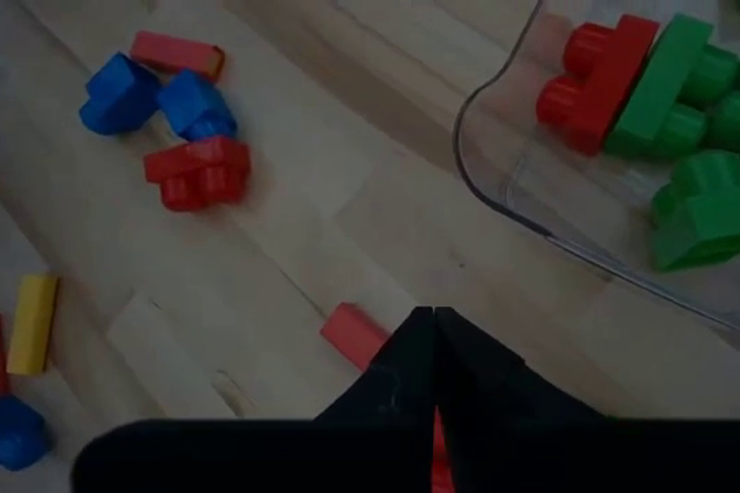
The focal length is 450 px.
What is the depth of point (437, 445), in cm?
23.4
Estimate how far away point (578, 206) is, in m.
0.252
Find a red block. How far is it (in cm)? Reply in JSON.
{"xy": [583, 97], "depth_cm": 22.5}
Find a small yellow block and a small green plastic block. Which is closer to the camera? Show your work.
Small yellow block: at (34, 314), depth ≈ 33.8 cm
Small green plastic block: at (716, 214), depth ≈ 17.3 cm
Depths: 17.3 < 33.8
Closer to the camera: small green plastic block
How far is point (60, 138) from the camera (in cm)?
37.2
